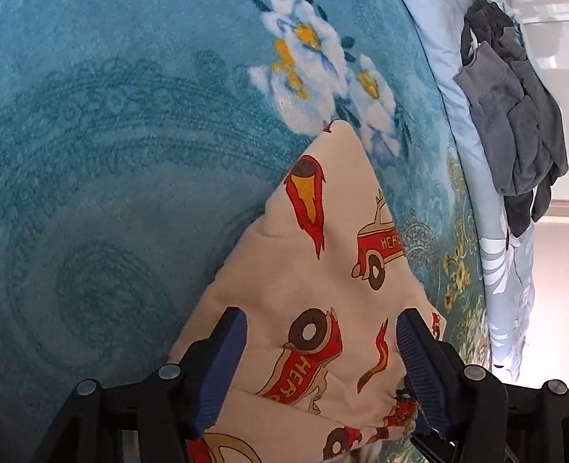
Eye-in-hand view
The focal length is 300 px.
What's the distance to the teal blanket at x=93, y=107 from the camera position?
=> 11.0 cm.
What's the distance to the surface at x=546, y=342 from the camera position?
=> 136.8 cm.
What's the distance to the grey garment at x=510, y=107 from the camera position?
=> 35.5 cm.
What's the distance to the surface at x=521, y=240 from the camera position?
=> 52.0 cm.
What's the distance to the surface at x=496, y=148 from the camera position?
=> 36.3 cm.
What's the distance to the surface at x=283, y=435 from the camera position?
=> 15.8 cm.
